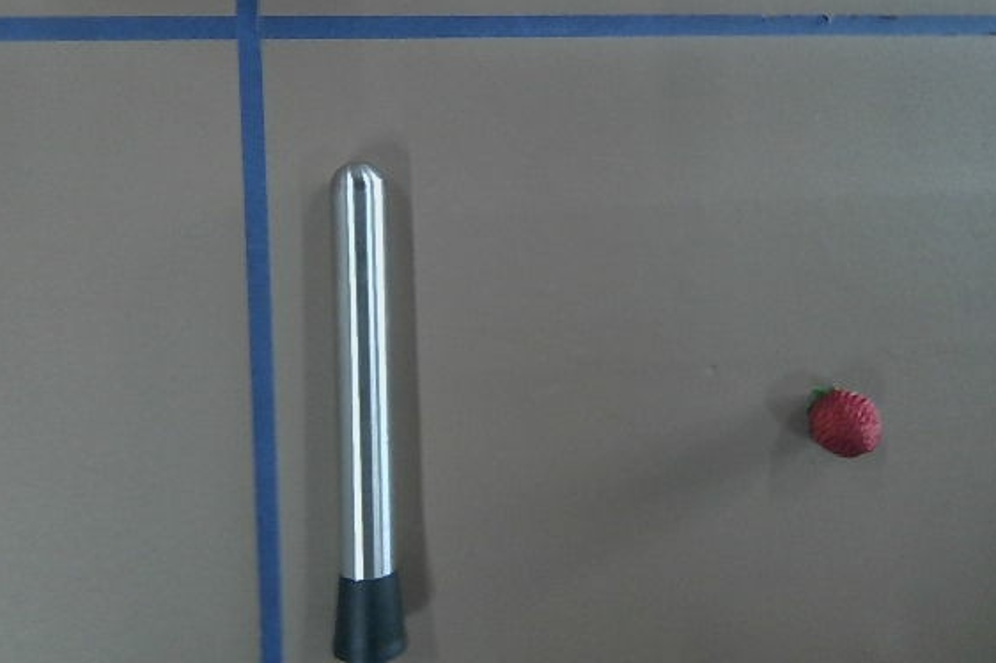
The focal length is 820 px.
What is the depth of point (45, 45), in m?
0.34
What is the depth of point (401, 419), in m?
0.36
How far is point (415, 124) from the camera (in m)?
0.36
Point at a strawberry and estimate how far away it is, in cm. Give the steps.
Position in the image: (844, 419)
Edge pixels: (834, 453), (855, 392)
Span in pixels = sqrt((855 - 834)^2 + (453 - 392)^2) = 65 px
Real span: about 2.9 cm
Depth = focal length * real span / span in pixels = 820 * 2.9 / 65 = 36.6 cm
